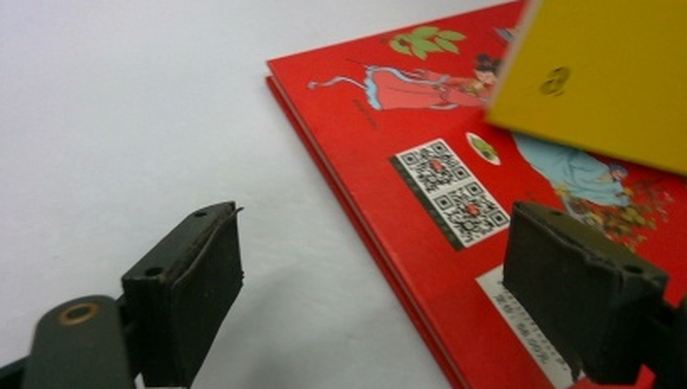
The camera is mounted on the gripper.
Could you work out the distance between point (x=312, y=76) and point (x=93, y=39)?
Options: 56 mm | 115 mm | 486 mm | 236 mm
115 mm
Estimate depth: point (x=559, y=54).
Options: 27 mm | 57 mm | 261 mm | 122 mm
122 mm
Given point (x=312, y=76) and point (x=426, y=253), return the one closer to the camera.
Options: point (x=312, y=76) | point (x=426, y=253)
point (x=426, y=253)
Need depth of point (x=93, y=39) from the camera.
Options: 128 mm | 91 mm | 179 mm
179 mm
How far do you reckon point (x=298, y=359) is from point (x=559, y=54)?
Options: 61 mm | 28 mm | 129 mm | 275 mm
129 mm
